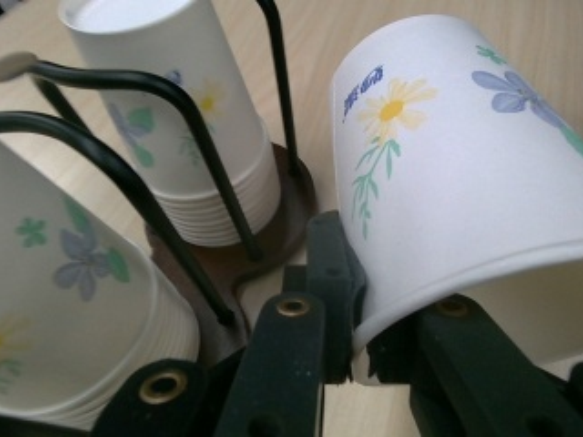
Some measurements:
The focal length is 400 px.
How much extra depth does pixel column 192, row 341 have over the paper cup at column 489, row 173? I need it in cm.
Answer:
11.8
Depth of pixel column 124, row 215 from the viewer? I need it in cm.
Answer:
26.7
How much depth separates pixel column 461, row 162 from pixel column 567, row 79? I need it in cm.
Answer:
21.4
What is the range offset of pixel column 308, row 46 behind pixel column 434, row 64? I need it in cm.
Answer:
25.7
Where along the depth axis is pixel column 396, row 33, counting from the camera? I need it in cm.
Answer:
11.7
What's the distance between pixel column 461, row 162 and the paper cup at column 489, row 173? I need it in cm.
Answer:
0.6
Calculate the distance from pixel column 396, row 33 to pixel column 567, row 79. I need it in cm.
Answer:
25.4
